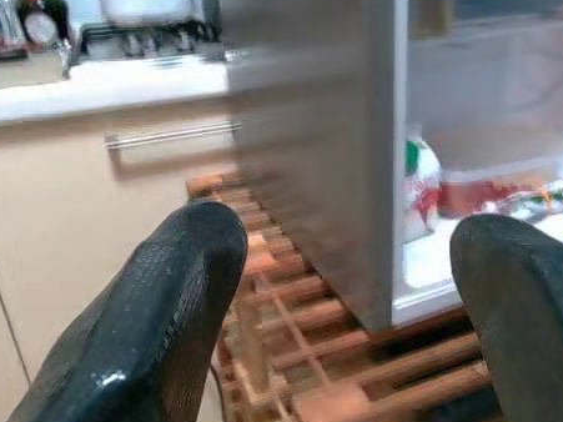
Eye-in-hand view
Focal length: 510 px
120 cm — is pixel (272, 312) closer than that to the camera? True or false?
true
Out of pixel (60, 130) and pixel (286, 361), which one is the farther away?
pixel (60, 130)
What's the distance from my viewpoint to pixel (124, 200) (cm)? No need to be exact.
75 cm
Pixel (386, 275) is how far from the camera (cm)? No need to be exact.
40 cm
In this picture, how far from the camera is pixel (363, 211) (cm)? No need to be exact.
39 cm
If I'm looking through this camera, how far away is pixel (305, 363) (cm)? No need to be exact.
44 cm
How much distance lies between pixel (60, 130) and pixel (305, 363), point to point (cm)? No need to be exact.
47 cm
